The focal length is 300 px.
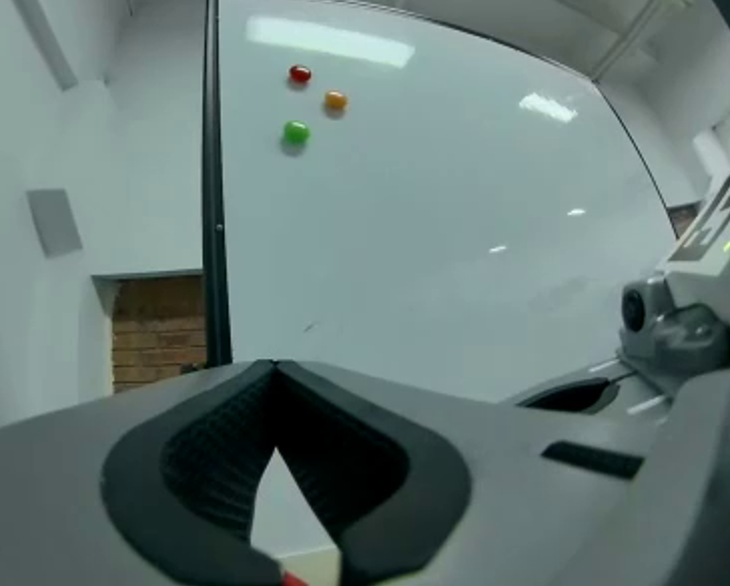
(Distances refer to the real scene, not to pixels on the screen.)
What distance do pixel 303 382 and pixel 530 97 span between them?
2.282 ft

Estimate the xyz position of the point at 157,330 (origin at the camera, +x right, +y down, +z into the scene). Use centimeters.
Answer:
(-68.4, 16.0, 88.4)

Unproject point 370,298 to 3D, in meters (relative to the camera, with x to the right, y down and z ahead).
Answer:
(0.005, 0.005, 0.284)

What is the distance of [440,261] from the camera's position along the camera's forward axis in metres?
0.324

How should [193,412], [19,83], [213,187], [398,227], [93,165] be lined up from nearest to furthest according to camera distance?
[193,412] < [213,187] < [398,227] < [19,83] < [93,165]

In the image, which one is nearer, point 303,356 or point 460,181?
point 303,356

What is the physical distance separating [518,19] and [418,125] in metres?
2.650

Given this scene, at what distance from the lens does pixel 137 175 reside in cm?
81.2

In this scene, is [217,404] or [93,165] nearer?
[217,404]

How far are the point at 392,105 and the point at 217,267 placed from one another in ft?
1.003

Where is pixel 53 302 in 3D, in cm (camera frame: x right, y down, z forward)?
(-89.6, 8.7, 60.7)

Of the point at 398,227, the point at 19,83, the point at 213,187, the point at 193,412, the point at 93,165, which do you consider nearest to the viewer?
the point at 193,412

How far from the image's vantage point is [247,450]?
0.087 metres

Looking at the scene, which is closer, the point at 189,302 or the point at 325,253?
the point at 325,253

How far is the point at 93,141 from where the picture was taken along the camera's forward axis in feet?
2.161

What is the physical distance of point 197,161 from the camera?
91.0 centimetres

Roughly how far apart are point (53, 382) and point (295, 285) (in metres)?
0.904

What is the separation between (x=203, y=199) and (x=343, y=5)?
1.536 feet

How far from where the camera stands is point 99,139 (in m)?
0.694

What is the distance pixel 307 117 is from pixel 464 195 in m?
0.209

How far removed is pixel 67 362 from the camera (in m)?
0.610

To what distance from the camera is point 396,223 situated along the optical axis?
1.024ft

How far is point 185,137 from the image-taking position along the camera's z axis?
2.962ft
